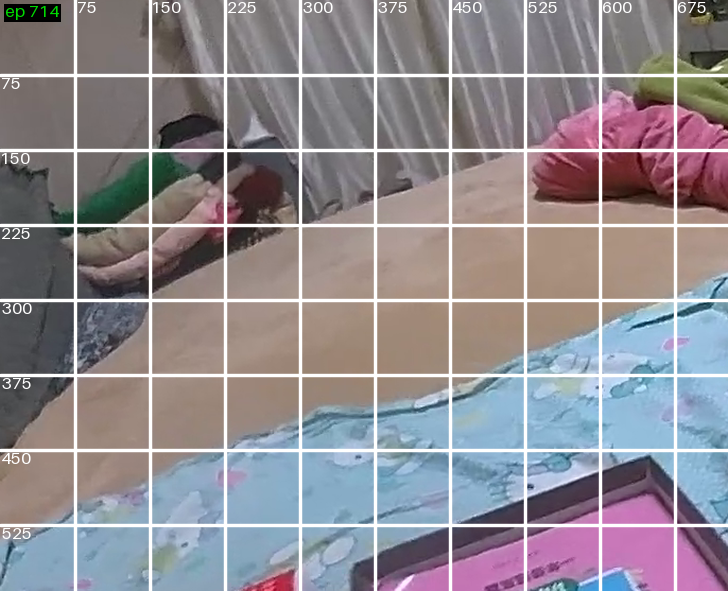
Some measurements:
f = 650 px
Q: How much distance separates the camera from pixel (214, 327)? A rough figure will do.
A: That's 1.3 m.
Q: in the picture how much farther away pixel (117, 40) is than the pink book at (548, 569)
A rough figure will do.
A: Estimated 2.3 m.
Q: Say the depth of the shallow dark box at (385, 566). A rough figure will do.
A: 0.4 m.
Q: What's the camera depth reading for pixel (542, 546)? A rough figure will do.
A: Estimated at 0.4 m.
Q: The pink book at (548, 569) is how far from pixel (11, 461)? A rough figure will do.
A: Around 1.0 m.
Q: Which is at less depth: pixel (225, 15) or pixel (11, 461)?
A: Pixel (11, 461), by the look of it.
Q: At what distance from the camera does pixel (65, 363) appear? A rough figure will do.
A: Somewhere near 1.5 m.
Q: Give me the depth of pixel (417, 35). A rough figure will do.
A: Around 2.8 m.
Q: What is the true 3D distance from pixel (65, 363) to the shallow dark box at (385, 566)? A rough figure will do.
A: Close to 1.3 m.
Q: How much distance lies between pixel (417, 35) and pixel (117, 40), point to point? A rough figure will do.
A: roughly 1.3 m
